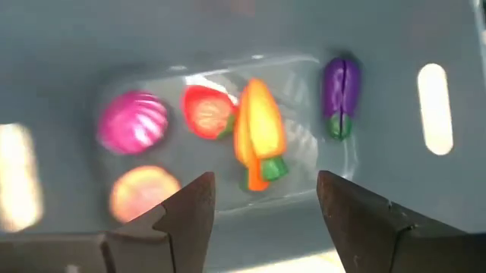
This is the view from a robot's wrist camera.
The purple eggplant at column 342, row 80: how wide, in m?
Close to 0.032 m.

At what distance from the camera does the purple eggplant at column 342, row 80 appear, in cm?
Estimated at 22.0 cm.

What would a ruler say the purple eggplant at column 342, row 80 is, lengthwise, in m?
0.072 m end to end.

